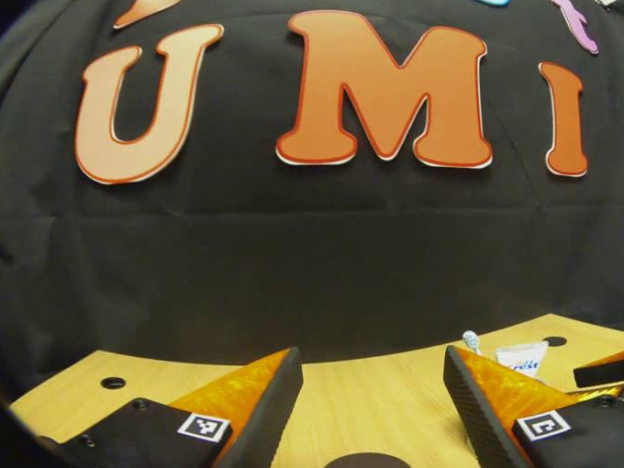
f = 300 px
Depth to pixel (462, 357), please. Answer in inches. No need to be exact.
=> roughly 4 inches
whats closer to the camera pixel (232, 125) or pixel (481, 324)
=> pixel (232, 125)
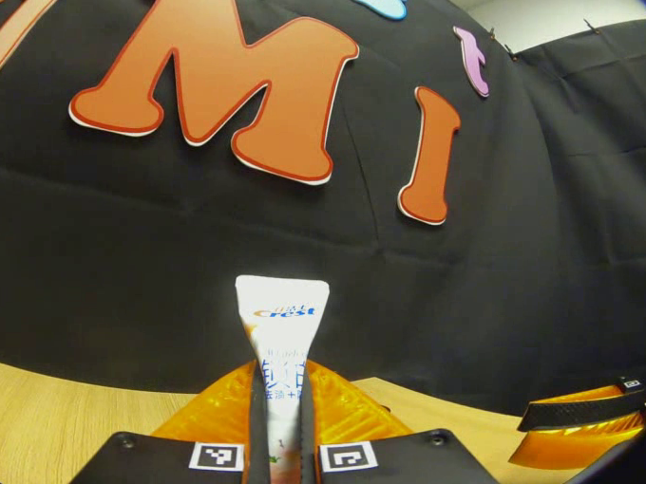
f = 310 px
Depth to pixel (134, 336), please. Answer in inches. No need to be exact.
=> roughly 14 inches
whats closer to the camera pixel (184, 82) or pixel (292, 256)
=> pixel (184, 82)
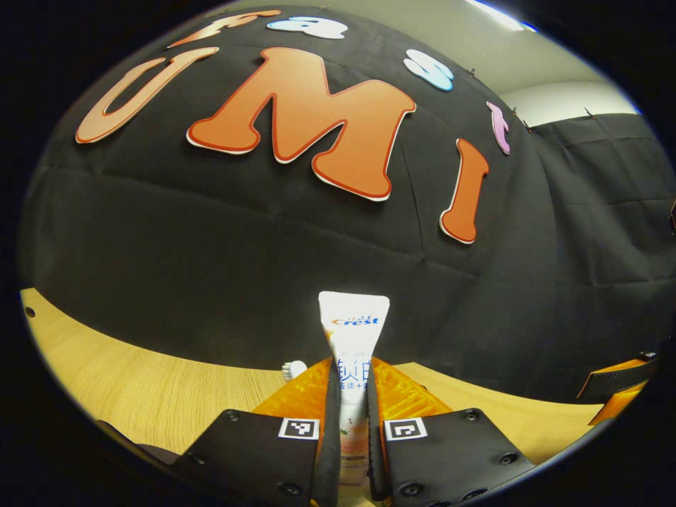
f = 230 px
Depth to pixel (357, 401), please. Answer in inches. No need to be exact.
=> roughly 3 inches
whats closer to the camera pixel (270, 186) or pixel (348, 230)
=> pixel (270, 186)
